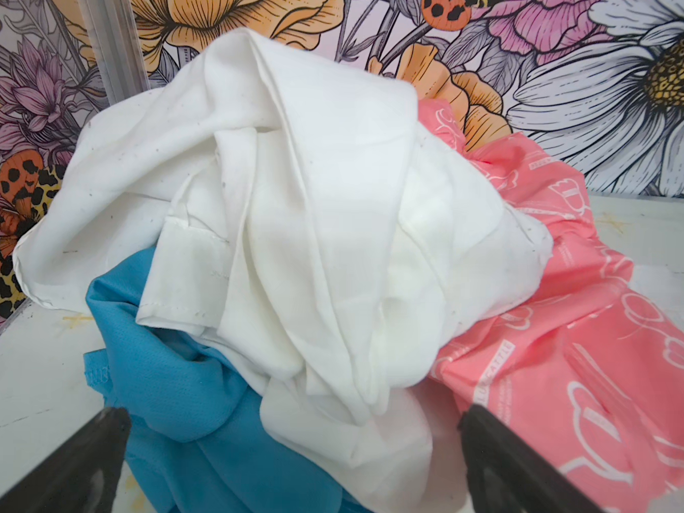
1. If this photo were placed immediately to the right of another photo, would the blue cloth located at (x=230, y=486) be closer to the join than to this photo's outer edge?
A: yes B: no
A
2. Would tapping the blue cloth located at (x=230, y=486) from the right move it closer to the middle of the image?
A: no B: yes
A
